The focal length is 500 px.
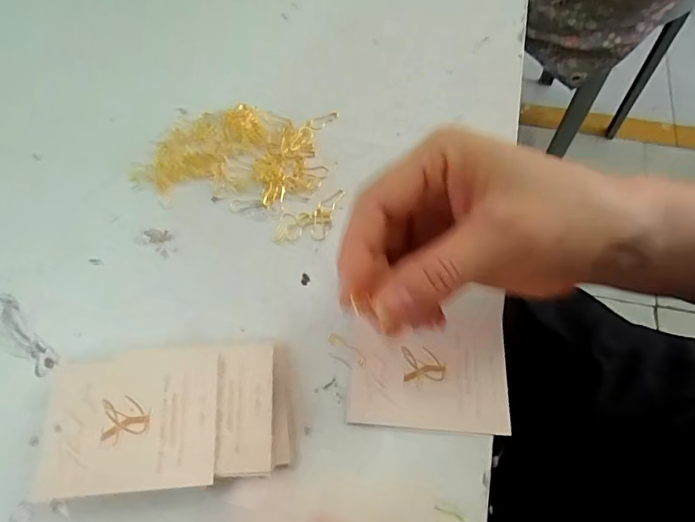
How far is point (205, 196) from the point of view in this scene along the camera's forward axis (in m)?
0.31

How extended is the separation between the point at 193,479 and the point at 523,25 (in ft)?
1.25

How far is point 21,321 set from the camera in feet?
0.90

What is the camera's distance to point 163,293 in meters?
0.28

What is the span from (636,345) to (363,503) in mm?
318

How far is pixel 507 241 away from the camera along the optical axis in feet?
0.58

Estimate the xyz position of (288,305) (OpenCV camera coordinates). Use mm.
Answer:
(-33, 25, 279)

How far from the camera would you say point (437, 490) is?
0.23 metres

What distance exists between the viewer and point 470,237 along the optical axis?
0.594ft

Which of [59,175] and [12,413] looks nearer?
[12,413]

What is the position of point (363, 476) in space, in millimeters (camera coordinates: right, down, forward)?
(7, 101, 237)

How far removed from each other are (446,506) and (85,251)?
0.799 ft

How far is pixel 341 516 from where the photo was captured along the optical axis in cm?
22.7

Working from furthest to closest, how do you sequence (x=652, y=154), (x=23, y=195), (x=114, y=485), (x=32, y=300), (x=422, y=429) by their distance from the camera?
(x=652, y=154)
(x=23, y=195)
(x=32, y=300)
(x=422, y=429)
(x=114, y=485)

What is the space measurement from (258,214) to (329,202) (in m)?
0.04

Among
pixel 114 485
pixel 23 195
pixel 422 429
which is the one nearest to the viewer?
pixel 114 485

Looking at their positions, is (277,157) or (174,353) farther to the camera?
(277,157)

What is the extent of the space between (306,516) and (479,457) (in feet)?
0.28

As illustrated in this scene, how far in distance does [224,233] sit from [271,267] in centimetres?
3.7

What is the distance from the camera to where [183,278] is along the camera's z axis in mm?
287

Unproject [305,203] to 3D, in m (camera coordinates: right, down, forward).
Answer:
(-0.026, -0.036, 0.310)

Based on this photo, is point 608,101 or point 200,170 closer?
point 200,170

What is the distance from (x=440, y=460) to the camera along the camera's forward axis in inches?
9.43
